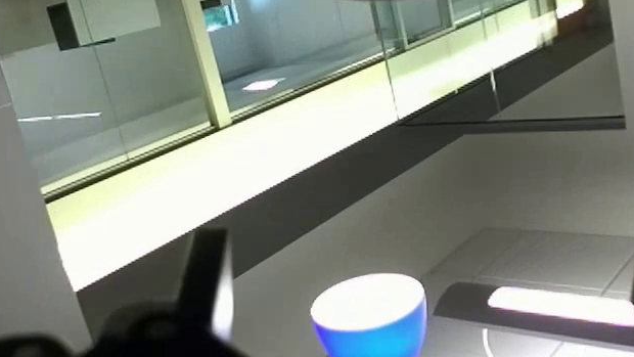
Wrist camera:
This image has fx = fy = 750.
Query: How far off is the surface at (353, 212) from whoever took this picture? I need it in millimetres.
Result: 3219 millimetres
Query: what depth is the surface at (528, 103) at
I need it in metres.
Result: 3.980 metres
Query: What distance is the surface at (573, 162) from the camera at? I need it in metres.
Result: 3.584 metres
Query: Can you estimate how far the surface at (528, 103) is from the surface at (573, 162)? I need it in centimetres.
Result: 51.5 centimetres
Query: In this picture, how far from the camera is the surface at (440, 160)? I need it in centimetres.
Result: 366.6 centimetres
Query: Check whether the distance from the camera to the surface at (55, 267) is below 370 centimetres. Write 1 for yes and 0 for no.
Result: 1
